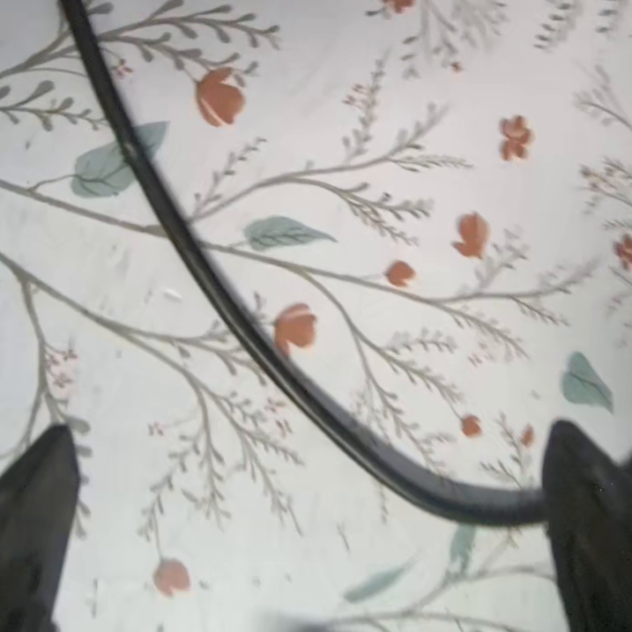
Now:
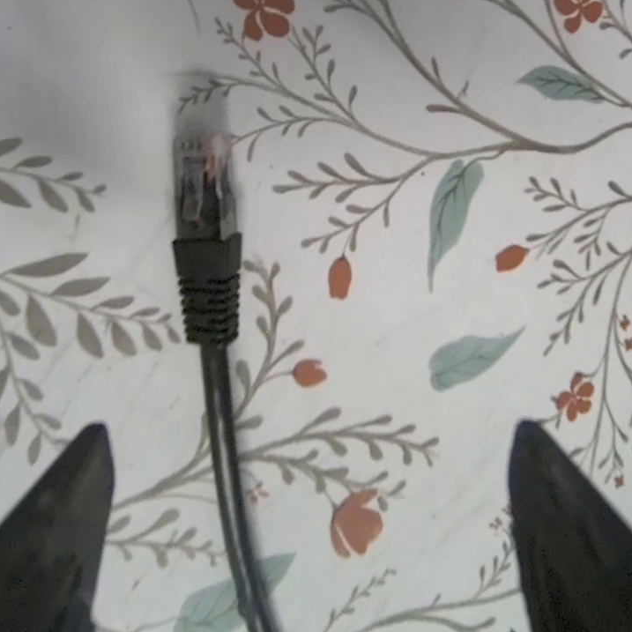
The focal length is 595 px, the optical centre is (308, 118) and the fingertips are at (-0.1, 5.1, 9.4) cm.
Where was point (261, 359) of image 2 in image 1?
out of view
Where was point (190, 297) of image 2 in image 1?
out of view
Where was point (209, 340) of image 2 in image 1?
out of view
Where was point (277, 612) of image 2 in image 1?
[164, 173]
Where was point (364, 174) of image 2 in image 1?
out of view
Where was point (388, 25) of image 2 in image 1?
out of view
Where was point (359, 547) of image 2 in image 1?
[226, 118]
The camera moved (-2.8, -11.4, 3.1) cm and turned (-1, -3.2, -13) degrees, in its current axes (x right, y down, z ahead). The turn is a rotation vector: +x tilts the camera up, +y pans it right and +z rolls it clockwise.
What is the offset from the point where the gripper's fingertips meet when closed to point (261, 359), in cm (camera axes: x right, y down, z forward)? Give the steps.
Match in image 1: out of view, so can't triangulate
Estimated depth ≈ 14.5 cm
Right of the camera ≈ -1.1 cm
Down from the camera ≈ 5.5 cm
From the fingertips = (right, down, depth) − fingertips = (-1.1, 5.5, 14.5) − (-0.1, 5.1, 9.4) = (-1.0, 0.4, 5.1) cm
Would the fingertips close on that exact spot? no
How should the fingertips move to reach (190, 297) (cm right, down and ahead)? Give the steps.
Match in image 1: out of view, so can't triangulate
Estimated depth ≈ 13.0 cm
Right of the camera ≈ -2.6 cm
Down from the camera ≈ 3.7 cm
From the fingertips = (right, down, depth) − fingertips = (-2.6, 3.7, 13.0) − (-0.1, 5.1, 9.4) = (-2.5, -1.4, 3.6) cm
Would the fingertips close on that exact spot? no
